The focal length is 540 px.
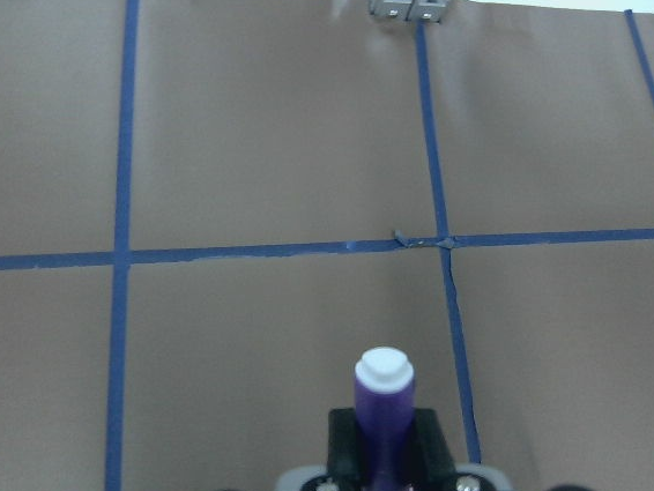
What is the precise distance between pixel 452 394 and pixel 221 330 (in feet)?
0.562

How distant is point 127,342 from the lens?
363 mm

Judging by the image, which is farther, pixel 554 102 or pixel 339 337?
pixel 554 102

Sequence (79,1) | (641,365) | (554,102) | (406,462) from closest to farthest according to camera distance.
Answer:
(406,462), (641,365), (79,1), (554,102)

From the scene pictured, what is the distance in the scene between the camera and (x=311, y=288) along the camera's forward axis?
0.399m

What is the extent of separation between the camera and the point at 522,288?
428 millimetres

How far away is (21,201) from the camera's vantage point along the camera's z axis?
1.278 ft

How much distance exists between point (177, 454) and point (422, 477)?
26.4 centimetres

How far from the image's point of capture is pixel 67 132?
417 mm

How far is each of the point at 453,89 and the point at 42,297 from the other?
383 mm

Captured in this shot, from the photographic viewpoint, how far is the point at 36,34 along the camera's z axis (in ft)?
1.470

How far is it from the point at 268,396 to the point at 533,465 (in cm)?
19.2

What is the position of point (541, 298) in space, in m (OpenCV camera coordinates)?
(0.173, 0.043, 0.427)

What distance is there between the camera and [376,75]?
0.491m

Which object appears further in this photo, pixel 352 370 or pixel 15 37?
pixel 15 37

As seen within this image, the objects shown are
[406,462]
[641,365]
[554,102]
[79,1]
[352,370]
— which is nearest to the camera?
[406,462]

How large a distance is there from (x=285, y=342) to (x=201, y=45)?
27.2cm

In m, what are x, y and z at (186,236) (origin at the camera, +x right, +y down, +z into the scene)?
(-0.104, -0.007, 0.400)

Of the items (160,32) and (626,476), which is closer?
(626,476)

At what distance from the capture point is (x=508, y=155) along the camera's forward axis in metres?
0.480

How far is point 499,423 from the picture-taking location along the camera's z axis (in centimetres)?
38.1

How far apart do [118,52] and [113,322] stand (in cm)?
23.4

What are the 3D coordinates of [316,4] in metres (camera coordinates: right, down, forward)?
(-0.010, -0.228, 0.509)
